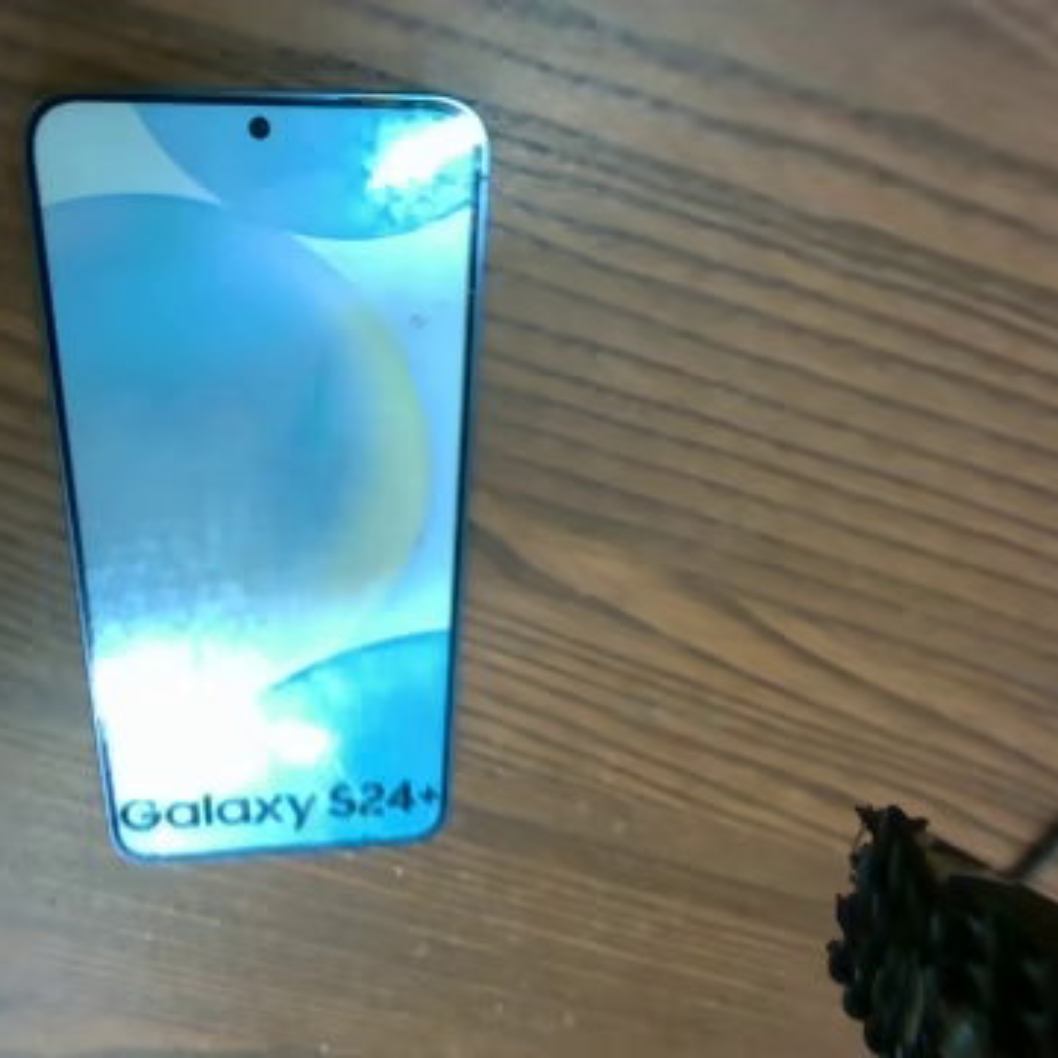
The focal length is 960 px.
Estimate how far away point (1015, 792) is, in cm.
25.7
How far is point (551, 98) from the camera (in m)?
0.167
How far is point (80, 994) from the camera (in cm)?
23.7
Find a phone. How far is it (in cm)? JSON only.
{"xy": [263, 221], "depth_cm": 15.9}
